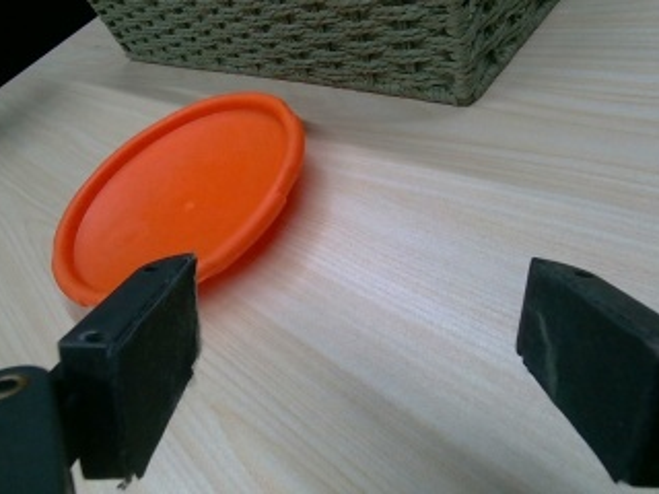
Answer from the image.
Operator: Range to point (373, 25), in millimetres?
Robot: Its depth is about 225 millimetres.
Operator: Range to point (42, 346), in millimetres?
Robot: Its depth is about 221 millimetres.
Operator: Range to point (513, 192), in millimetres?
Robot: Its depth is about 184 millimetres.
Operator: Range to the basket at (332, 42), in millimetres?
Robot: Its depth is about 251 millimetres.
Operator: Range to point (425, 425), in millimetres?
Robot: Its depth is about 139 millimetres.
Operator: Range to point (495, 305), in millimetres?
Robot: Its depth is about 156 millimetres.
